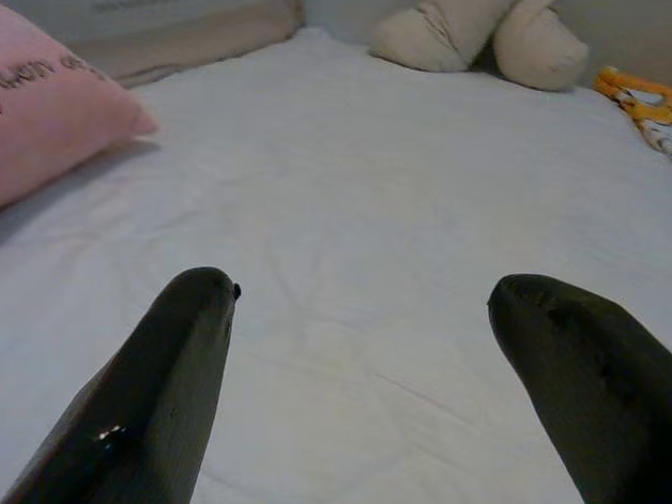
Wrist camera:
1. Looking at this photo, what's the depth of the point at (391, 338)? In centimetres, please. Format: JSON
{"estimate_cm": 31.6}
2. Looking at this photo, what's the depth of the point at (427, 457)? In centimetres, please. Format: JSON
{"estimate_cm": 24.9}
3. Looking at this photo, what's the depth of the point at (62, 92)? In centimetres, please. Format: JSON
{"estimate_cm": 37.6}
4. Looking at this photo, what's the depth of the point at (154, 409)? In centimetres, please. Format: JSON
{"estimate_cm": 5.8}
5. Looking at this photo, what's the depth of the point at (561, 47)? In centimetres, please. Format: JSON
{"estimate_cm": 90.0}
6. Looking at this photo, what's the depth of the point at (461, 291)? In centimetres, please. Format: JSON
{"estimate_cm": 36.8}
